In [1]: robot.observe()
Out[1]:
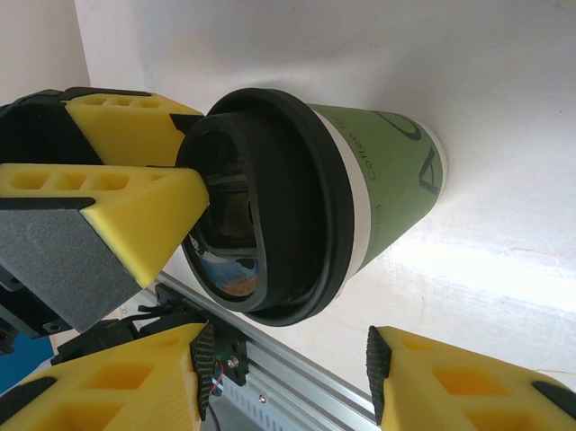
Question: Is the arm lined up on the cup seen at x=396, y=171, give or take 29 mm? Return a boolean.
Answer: false

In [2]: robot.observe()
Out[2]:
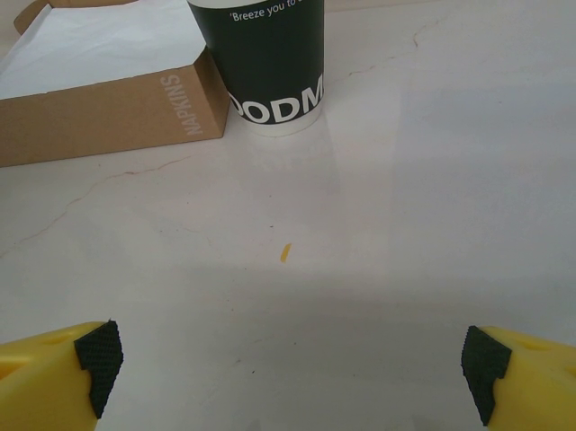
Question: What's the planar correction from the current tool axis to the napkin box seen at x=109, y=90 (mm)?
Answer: left 121 mm, then up 41 mm

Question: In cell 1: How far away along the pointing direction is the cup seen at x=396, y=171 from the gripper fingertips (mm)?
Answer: 60 mm

